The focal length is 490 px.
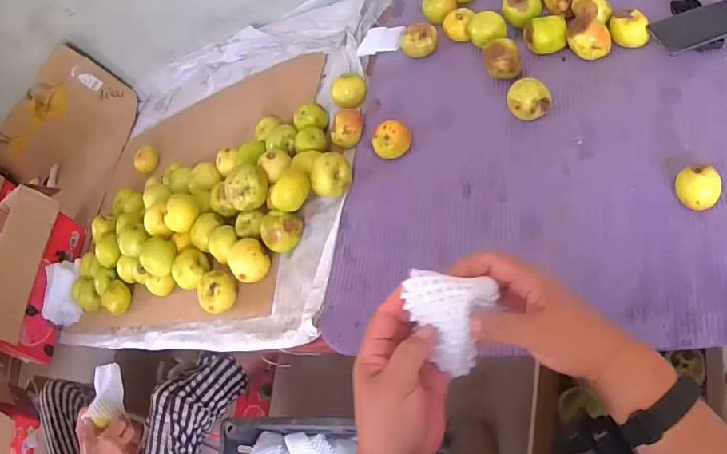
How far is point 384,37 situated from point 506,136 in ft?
1.176

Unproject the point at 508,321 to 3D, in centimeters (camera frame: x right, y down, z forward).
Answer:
(10.0, 6.6, 32.5)

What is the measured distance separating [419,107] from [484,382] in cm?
54.2

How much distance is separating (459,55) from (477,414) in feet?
2.210

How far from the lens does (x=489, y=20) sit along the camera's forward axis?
70.3 centimetres

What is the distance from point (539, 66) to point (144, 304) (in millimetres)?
828

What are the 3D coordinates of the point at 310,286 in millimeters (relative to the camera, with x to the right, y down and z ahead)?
(-76, 83, 691)

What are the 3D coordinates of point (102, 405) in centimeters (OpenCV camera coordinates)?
(-50.5, 30.9, 77.8)

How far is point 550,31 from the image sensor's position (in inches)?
25.21

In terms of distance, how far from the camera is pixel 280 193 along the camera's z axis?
2.343 feet

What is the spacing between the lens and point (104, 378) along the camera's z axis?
81.7 centimetres

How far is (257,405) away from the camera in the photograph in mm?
1103

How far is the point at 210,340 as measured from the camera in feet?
2.462

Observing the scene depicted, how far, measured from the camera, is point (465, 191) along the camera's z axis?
63.5cm

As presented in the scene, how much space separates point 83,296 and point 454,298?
940 mm

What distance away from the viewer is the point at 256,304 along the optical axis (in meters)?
0.752

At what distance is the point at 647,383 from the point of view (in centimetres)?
29.0
